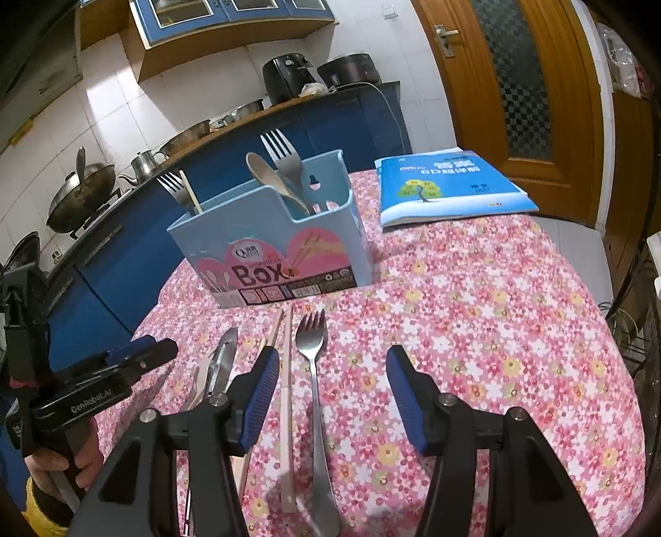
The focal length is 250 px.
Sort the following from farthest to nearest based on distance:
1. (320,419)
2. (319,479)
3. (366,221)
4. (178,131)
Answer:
(178,131), (366,221), (320,419), (319,479)

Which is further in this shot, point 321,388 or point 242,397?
point 321,388

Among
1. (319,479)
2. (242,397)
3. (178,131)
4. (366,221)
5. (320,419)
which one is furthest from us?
(178,131)

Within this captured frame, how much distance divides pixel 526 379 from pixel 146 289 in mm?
763

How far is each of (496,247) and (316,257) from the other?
17.1cm

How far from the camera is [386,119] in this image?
1.08 m

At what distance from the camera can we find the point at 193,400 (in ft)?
0.61

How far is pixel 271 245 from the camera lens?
0.21 m

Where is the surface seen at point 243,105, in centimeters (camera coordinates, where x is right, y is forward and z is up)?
(-37.1, 82.9, 77.2)

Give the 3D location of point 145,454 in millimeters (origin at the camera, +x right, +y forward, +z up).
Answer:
(-53, 46, -48)

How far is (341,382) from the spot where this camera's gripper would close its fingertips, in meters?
0.04

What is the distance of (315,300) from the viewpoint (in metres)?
0.23

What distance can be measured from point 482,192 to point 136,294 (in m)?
0.78

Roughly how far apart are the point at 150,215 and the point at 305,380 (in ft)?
2.04

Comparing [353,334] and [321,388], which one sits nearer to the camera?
[321,388]

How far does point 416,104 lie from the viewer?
3.583ft

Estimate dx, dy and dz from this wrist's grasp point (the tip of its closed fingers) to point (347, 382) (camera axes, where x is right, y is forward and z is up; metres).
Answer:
(0.009, 0.030, -0.026)

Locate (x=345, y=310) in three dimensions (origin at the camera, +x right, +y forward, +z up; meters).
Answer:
(0.011, 0.209, -0.019)

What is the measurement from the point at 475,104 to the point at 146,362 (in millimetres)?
1401

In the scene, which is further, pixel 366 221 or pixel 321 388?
pixel 366 221

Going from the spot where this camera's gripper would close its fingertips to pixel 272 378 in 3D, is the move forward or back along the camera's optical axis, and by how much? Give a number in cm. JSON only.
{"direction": "back", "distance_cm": 2.4}

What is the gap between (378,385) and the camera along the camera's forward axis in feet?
0.49

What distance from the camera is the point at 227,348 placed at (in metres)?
0.22

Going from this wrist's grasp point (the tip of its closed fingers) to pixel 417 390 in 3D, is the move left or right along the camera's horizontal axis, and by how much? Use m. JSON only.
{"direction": "right", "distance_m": 0.031}

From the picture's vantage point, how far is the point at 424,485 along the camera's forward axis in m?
0.10

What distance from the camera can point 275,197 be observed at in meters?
0.18

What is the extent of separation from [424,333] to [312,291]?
4.44 inches
